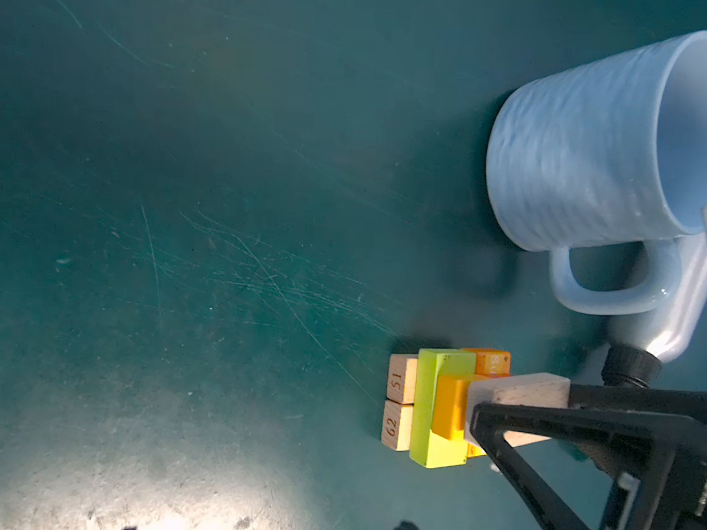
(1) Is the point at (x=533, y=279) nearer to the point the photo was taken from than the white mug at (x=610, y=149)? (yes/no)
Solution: no
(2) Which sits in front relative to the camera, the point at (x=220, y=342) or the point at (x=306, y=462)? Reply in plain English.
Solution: It looks like the point at (x=220, y=342) is nearer.
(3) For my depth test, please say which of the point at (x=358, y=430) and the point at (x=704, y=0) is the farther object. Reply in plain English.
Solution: The point at (x=704, y=0) is the more distant one.
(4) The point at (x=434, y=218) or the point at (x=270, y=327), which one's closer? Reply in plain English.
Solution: Looks like the point at (x=270, y=327).
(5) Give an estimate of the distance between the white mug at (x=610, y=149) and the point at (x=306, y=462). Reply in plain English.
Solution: Around 21.1 cm.
